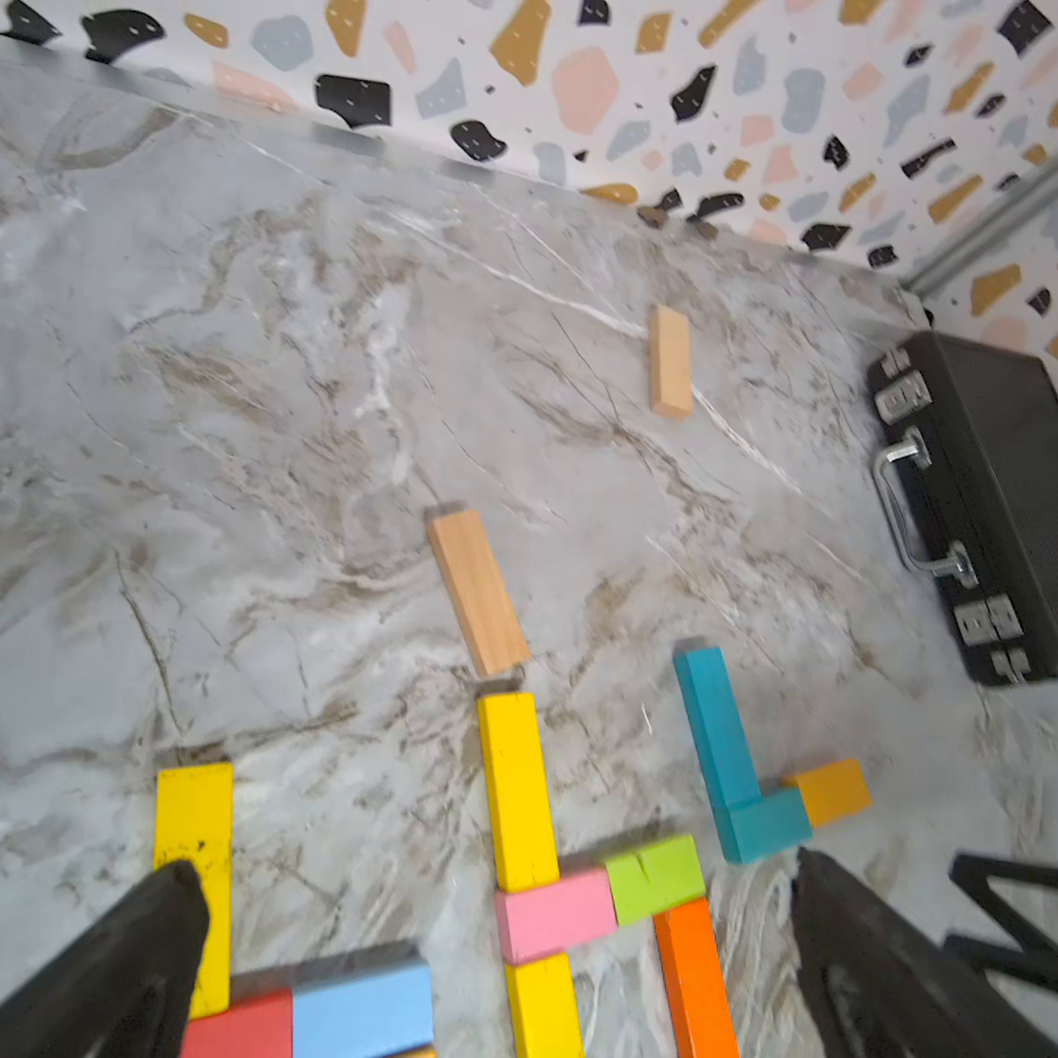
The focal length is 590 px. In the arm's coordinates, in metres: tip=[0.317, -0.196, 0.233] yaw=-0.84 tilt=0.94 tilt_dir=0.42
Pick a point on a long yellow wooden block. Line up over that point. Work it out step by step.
Long yellow wooden block: pixel (538, 982)
Where the gripper would land: (318, 846)
Error right in the picture ≈ 0.106 m
Error up in the picture ≈ -0.056 m
Picture right, in the arm's axes = (cos(yaw), sin(yaw)) = (cos(-0.84), sin(-0.84)) = (0.667, -0.745)
Picture up, in the arm's axes = (-sin(yaw), cos(yaw)) = (0.745, 0.667)
Move = error right · picture right + error up · picture up = 0.106 · (0.667, -0.745) + (-0.056) · (0.745, 0.667) = (0.029, -0.116) m
Target = tip + move = (0.317, -0.196) + (0.029, -0.116) = (0.346, -0.312) m
Distance to move = √(0.029² + (-0.116)²) = 0.120 m
Lined up before the move (within 0.02 m)? 0.120 ≥ 0.02, so no
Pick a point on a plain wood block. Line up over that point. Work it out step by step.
Plain wood block: pixel (467, 563)
Where the gripper would land: (318, 846)
Error right in the picture ≈ 0.065 m
Error up in the picture ≈ 0.137 m
Picture right, in the arm's axes = (cos(yaw), sin(yaw)) = (cos(-0.84), sin(-0.84)) = (0.667, -0.745)
Picture up, in the arm's axes = (-sin(yaw), cos(yaw)) = (0.745, 0.667)
Move = error right · picture right + error up · picture up = 0.065 · (0.667, -0.745) + 0.137 · (0.745, 0.667) = (0.145, 0.043) m
Target = tip + move = (0.317, -0.196) + (0.145, 0.043) = (0.462, -0.153) m
Distance to move = √(0.145² + 0.043²) = 0.151 m
Lined up before the move (within 0.02 m)? 0.151 ≥ 0.02, so no
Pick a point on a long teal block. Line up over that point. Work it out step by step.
Long teal block: pixel (709, 699)
Where the gripper would land: (318, 846)
Error right in the picture ≈ 0.229 m
Error up in the picture ≈ 0.076 m
Picture right, in the arm's axes = (cos(yaw), sin(yaw)) = (cos(-0.84), sin(-0.84)) = (0.667, -0.745)
Picture up, in the arm's axes = (-sin(yaw), cos(yaw)) = (0.745, 0.667)
Move = error right · picture right + error up · picture up = 0.229 · (0.667, -0.745) + 0.076 · (0.745, 0.667) = (0.209, -0.120) m
Target = tip + move = (0.317, -0.196) + (0.209, -0.120) = (0.526, -0.316) m
Distance to move = √(0.209² + (-0.120)²) = 0.241 m
Lined up before the move (within 0.02 m)? 0.241 ≥ 0.02, so no
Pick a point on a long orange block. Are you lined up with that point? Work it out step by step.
Long orange block: pixel (696, 994)
Where the gripper would land: (318, 846)
Error right in the picture ≈ 0.199 m
Error up in the picture ≈ -0.068 m
Picture right, in the arm's axes = (cos(yaw), sin(yaw)) = (cos(-0.84), sin(-0.84)) = (0.667, -0.745)
Picture up, in the arm's axes = (-sin(yaw), cos(yaw)) = (0.745, 0.667)
Move = error right · picture right + error up · picture up = 0.199 · (0.667, -0.745) + (-0.068) · (0.745, 0.667) = (0.082, -0.194) m
Target = tip + move = (0.317, -0.196) + (0.082, -0.194) = (0.399, -0.390) m
Distance to move = √(0.082² + (-0.194)²) = 0.211 m
Lined up (within 0.02 m)? 0.211 ≥ 0.02, so no
